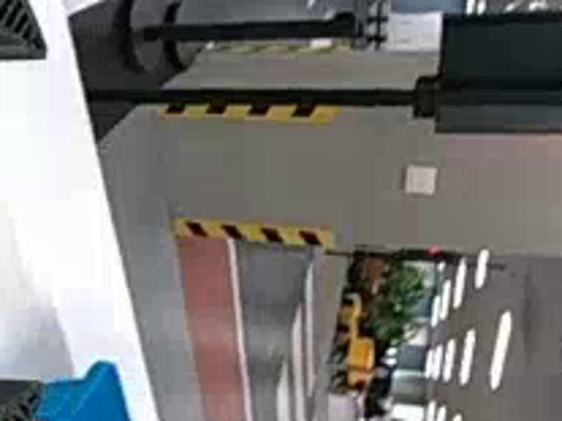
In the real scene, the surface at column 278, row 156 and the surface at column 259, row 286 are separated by 2.48 m, point to point.
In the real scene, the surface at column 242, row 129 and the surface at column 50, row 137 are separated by 2.04 m, point to point.
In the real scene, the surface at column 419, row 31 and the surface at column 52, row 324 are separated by 11.65 m, point to point.
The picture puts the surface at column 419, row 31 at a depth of 11.30 m.
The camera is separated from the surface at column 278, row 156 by 2.59 m.
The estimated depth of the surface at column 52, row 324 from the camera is 0.55 m.
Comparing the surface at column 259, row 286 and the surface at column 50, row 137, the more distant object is the surface at column 259, row 286.
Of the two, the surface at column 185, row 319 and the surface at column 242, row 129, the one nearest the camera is the surface at column 242, row 129.
